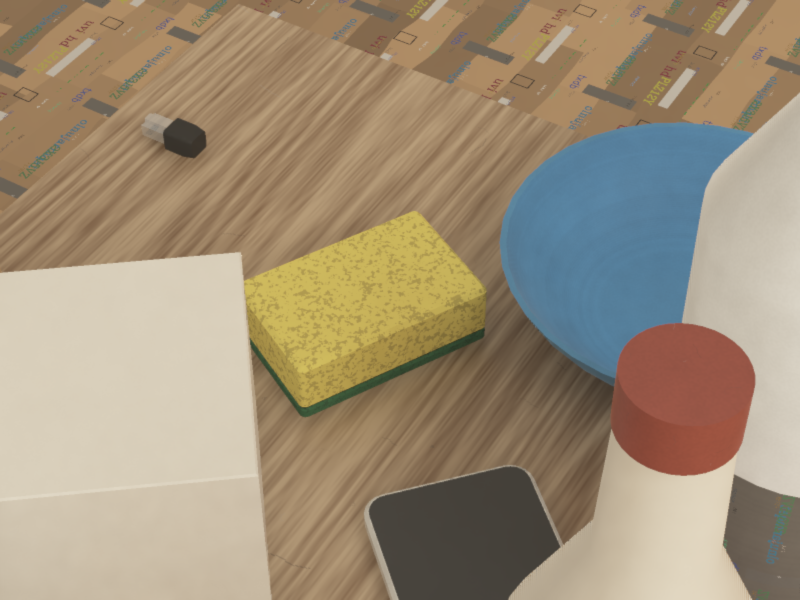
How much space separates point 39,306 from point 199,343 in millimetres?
68

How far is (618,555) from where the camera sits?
39.6 centimetres

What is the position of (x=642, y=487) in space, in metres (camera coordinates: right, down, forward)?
(0.054, 0.042, 0.375)

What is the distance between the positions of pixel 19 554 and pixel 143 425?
2.62 inches

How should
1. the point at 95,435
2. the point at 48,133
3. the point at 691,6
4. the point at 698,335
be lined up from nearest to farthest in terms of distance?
the point at 698,335, the point at 95,435, the point at 48,133, the point at 691,6

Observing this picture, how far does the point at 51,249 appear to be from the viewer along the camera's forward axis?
824 millimetres

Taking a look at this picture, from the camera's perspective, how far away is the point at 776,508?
20.88 inches

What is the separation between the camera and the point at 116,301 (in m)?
0.667

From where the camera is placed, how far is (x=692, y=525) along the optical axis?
0.382 m

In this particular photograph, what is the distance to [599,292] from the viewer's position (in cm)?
79.6

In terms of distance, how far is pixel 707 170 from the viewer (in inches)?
32.36

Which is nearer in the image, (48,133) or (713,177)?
(713,177)

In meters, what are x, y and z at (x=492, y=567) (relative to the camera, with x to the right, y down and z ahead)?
(0.038, 0.109, 0.683)

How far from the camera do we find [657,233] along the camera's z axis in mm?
821

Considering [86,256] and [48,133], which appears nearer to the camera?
[86,256]

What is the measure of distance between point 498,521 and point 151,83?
1.144ft

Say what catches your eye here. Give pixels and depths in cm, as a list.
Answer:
- plug [175, 135]: 86.3 cm

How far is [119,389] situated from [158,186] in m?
0.240
